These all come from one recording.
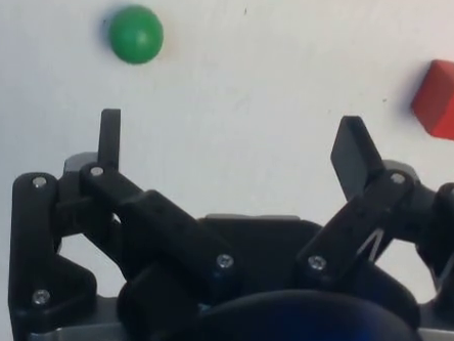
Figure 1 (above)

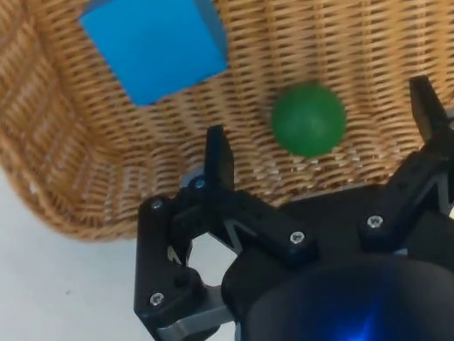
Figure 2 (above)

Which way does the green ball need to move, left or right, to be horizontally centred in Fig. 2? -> left
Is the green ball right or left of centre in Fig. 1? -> left
